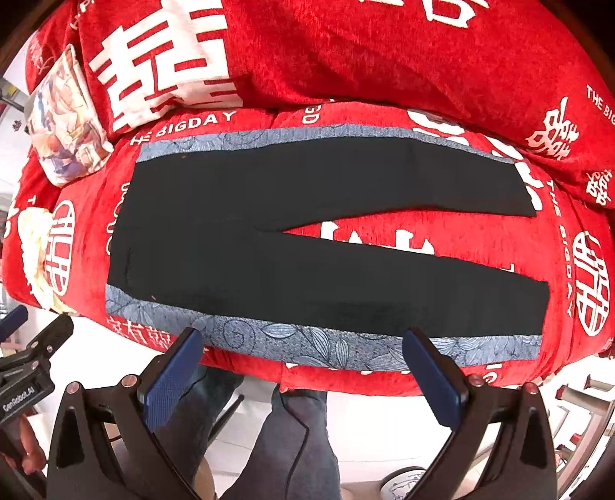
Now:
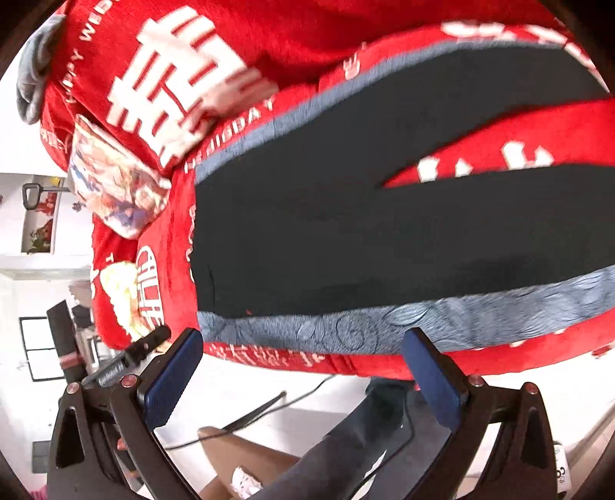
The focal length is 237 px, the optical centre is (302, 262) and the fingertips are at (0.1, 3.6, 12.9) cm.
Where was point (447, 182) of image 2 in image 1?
[339, 245]
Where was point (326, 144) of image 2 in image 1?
[259, 178]
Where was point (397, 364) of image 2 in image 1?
[265, 367]
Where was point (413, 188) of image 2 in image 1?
[311, 240]
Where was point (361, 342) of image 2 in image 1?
[241, 343]
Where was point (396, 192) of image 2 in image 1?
[295, 239]
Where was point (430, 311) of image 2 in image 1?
[298, 333]
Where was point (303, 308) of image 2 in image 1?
[200, 306]
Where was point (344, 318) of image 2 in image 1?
[231, 321]
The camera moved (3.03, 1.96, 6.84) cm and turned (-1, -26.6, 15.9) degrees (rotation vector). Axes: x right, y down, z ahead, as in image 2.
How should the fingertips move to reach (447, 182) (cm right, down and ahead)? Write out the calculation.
Same point in image 1: (339, 245)
Lens distortion: too large to triangulate
Depth ≈ 20.2 cm
Right of the camera ≈ 15.1 cm
Down from the camera ≈ -8.2 cm
Offset = (right, down, depth) - fingertips = (15.1, -8.2, 20.2) - (0.1, 3.6, 12.9) = (15.0, -11.8, 7.3) cm
Between the fingers? no
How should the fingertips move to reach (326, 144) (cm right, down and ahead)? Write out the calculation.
Same point in image 1: (259, 178)
Lens distortion: too large to triangulate
Depth ≈ 29.0 cm
Right of the camera ≈ 3.3 cm
Down from the camera ≈ -15.8 cm
Offset = (right, down, depth) - fingertips = (3.3, -15.8, 29.0) - (0.1, 3.6, 12.9) = (3.2, -19.4, 16.1) cm
Between the fingers? no
